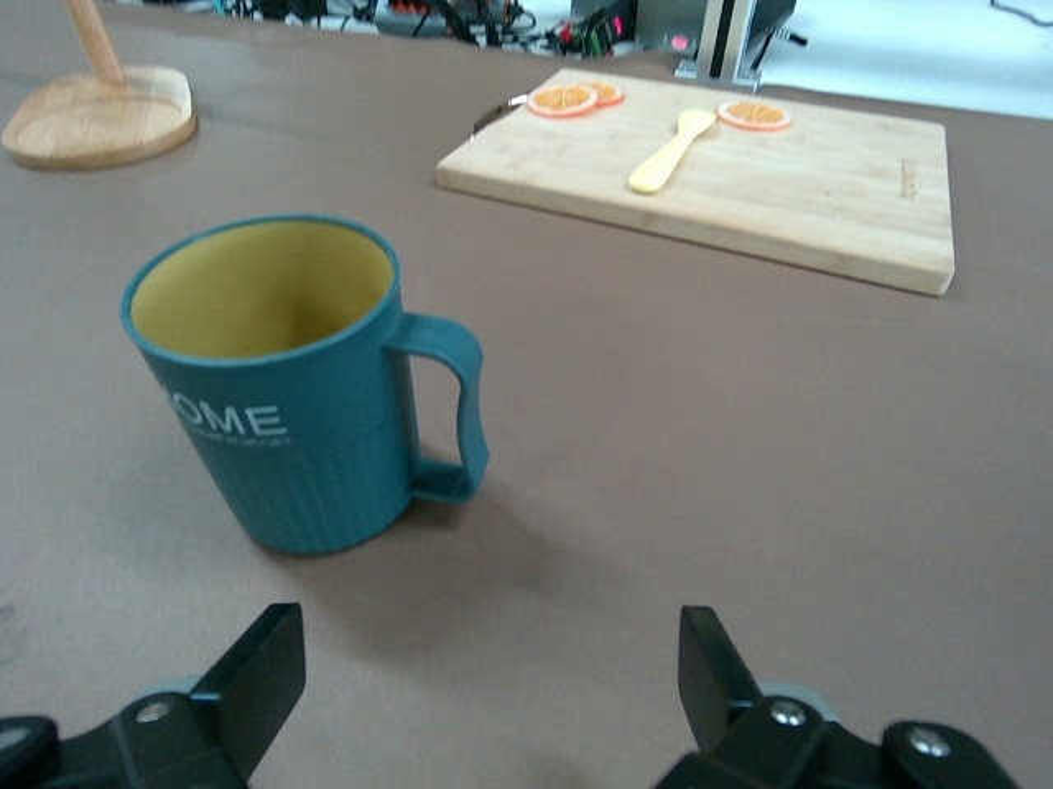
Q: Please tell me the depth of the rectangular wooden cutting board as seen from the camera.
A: The depth is 41.8cm.
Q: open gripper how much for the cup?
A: I'd say 8.2cm.
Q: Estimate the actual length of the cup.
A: Roughly 12.0cm.
